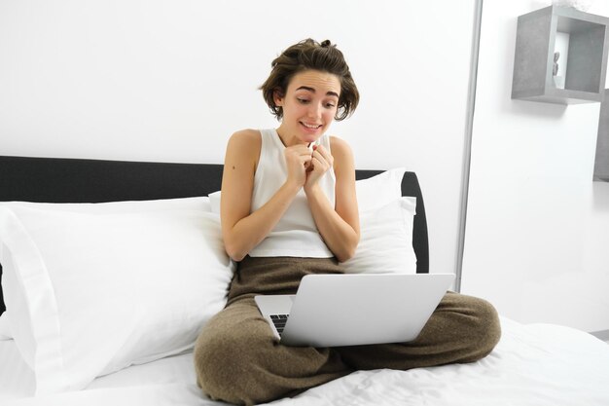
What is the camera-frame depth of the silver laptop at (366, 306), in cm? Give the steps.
Opposite edges: (254, 298), (449, 290)
Physical span across the line of sight ≈ 37.9 cm
Span in the image = √((449 - 254)² + (298 - 290)²) = 195 px
Focal length ≈ 490 px
Distance = focal length · physical span / span in the image = 490 · 37.9 / 195 = 95.2 cm
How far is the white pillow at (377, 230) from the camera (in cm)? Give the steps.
Opposite edges: (402, 197), (402, 273)
Physical span across the line of sight ≈ 23.9 cm
Span in the image = 273 - 197 = 76 px
Distance = focal length · physical span / span in the image = 490 · 23.9 / 76 = 154.1 cm
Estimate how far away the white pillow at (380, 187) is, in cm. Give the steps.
Opposite edges: (355, 188), (405, 171)
Physical span across the line of sight ≈ 18.3 cm
Span in the image = √((405 - 355)² + (188 - 171)²) = 53 px
Distance = focal length · physical span / span in the image = 490 · 18.3 / 53 = 169.2 cm
